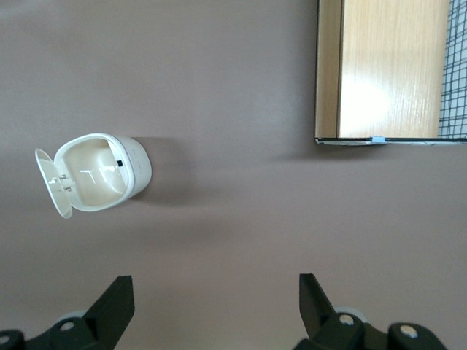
remaining gripper advance to the lid at (x=53, y=183)? A rough figure will do. Don't use digits. -> twenty-eight centimetres
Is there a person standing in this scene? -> No, nobody is visible.
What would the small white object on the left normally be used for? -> It looks like a little lidded bin, which would normally be used for holding rubbish or small items.
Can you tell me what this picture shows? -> A small white container with its lid open rests on a plain greyish surface, with a light wooden structure at the upper right and two black gripper parts at the bottom.
